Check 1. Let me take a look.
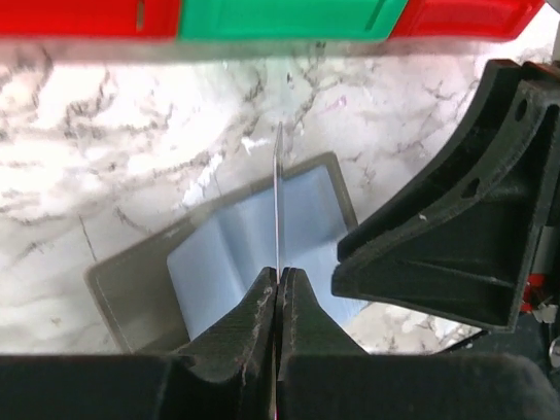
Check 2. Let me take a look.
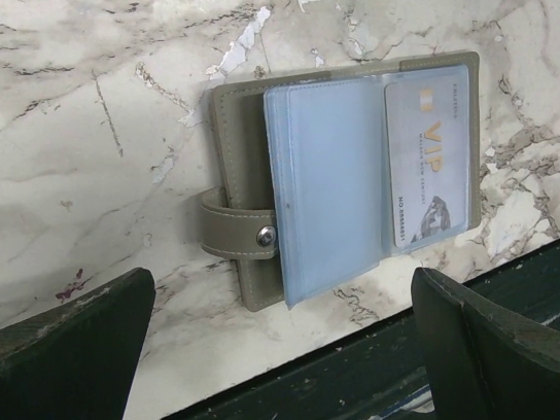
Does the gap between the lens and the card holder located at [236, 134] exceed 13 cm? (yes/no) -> Yes.
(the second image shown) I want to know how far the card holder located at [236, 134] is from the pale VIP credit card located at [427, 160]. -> 10.8 cm.
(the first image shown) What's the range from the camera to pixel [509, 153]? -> 15.1 cm.
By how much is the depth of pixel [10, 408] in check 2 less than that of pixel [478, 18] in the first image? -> 19.6 cm.
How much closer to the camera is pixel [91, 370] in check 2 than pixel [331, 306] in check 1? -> 16.8 cm.
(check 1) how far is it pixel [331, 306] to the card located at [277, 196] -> 7.7 cm.
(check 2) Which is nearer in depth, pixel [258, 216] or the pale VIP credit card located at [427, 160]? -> Pixel [258, 216].
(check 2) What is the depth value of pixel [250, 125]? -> 18.7 cm.
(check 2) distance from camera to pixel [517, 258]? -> 31.8 cm.
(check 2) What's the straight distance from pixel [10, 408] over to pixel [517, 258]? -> 32.7 cm.
